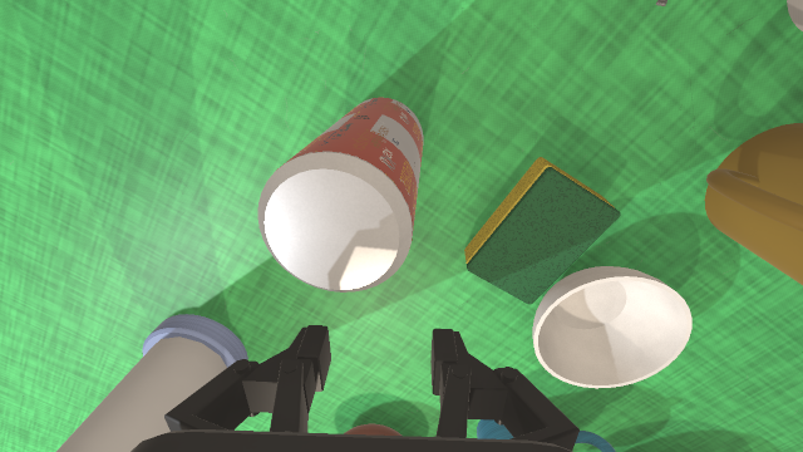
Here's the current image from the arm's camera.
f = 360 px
gap fingertips the bowl seen at x=610, y=327 = 231 millimeters.
gripper-frame up/down to the can = Up: 56 millimeters.
forward reach from fingertips to the sponge = 106 millimeters.
left/right shift for the sponge = Right: 92 millimeters.
sideways move to the can = Left: 9 millimeters.
side offset from the gripper to the point at x=107, y=225 = Left: 232 millimeters.
the point at x=739, y=281 separation from fingertips = 286 millimeters.
the point at x=639, y=425 along-axis distance ahead of gripper = 126 millimeters.
